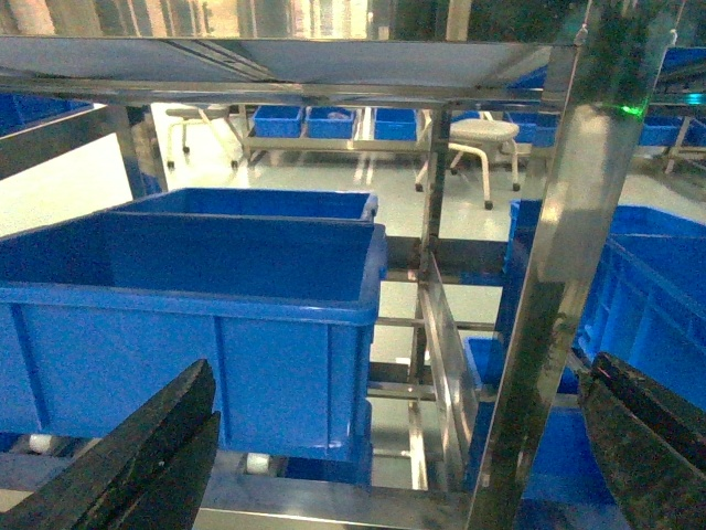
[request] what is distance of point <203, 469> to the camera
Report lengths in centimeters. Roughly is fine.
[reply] 9 cm
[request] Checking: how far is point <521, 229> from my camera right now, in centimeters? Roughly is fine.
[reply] 26 cm
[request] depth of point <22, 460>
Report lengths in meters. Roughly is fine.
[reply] 0.44 m
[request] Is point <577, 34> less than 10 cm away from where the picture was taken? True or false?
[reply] false
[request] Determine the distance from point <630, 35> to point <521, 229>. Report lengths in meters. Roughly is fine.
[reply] 0.11 m
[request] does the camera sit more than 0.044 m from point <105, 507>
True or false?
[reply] true
